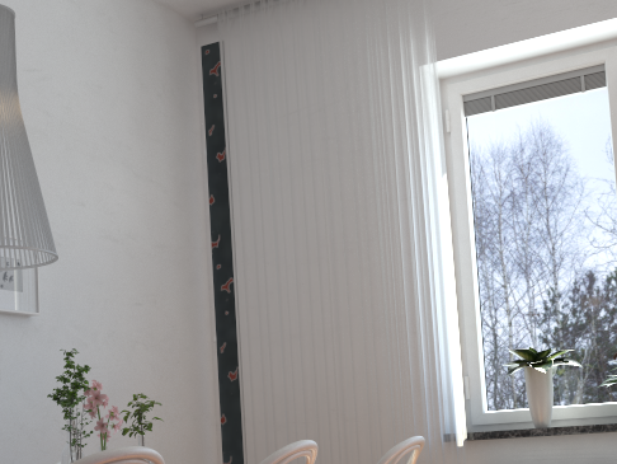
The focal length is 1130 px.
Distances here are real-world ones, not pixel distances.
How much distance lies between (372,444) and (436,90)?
1.44 meters

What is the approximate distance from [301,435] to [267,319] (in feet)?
1.71

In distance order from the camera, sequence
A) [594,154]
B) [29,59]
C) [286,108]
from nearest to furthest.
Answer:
[29,59]
[594,154]
[286,108]

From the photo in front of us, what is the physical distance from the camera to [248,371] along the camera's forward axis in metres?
4.87

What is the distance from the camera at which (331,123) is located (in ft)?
15.8

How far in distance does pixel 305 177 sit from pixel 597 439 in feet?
5.32

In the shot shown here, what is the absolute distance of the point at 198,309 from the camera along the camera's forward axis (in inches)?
197

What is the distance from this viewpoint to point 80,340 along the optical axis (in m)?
4.28

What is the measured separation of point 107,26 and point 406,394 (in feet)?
6.41

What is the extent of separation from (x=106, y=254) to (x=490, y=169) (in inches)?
64.5

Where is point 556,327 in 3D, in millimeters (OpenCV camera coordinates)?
(1001, 386, 4564)

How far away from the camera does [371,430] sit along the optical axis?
4520 millimetres

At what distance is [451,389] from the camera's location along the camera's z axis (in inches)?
174

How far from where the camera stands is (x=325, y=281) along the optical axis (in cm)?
472

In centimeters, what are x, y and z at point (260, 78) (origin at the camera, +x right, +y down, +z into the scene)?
(-21, -67, 503)

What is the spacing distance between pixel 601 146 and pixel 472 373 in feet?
3.41

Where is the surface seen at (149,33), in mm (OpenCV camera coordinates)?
(-696, -857, 5009)

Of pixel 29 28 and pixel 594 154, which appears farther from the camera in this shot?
pixel 594 154

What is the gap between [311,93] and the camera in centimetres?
488

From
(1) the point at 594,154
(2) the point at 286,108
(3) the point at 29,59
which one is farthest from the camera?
(2) the point at 286,108

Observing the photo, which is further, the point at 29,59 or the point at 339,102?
the point at 339,102

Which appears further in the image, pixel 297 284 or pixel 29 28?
pixel 297 284

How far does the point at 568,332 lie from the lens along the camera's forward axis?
4537 mm
